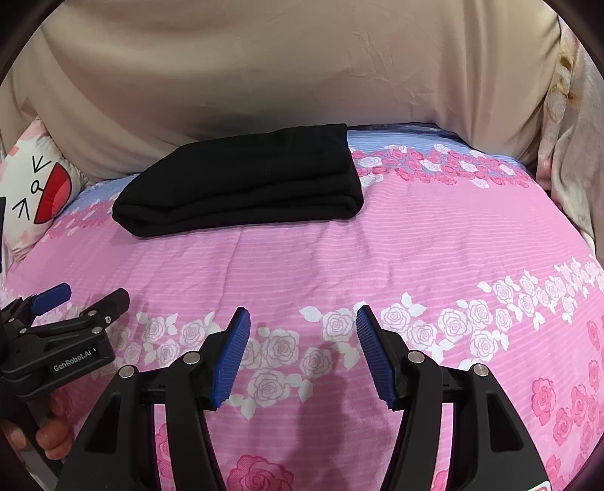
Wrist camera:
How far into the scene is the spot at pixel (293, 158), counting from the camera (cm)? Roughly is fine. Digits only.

21

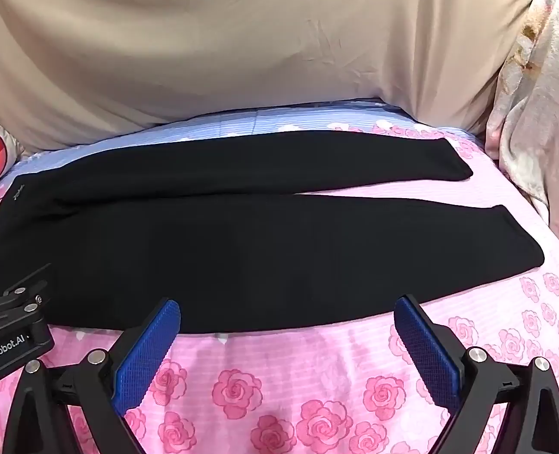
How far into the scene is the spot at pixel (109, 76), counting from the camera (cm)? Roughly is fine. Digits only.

34

